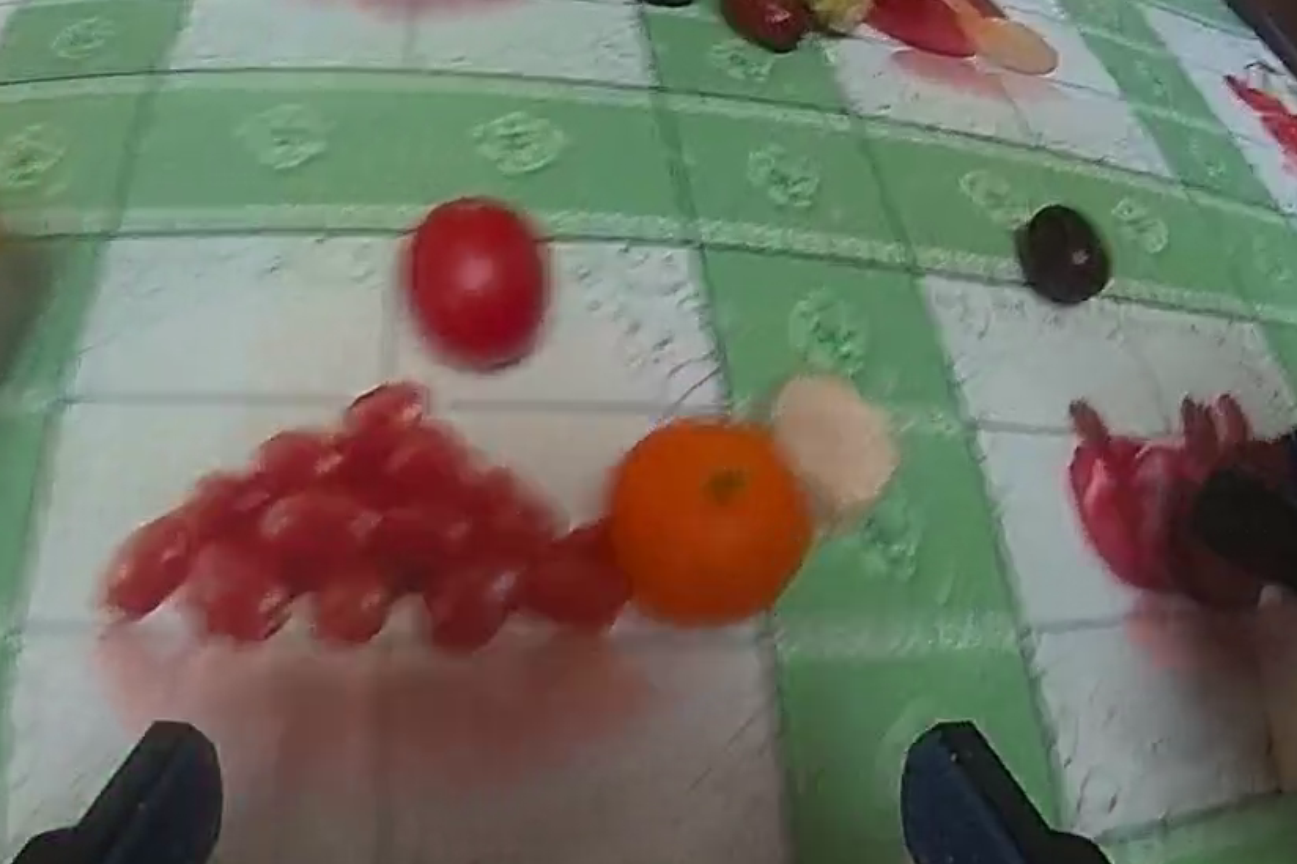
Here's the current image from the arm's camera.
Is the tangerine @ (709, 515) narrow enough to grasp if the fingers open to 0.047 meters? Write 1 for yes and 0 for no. 1
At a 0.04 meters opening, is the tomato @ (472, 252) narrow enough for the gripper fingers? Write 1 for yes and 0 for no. 1
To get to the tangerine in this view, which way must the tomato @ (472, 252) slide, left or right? right
